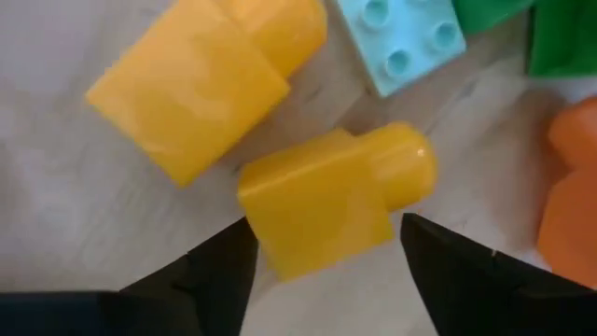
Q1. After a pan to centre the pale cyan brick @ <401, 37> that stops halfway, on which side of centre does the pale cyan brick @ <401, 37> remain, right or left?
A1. right

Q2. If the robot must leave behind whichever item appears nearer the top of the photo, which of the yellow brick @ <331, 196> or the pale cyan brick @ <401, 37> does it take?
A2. the yellow brick

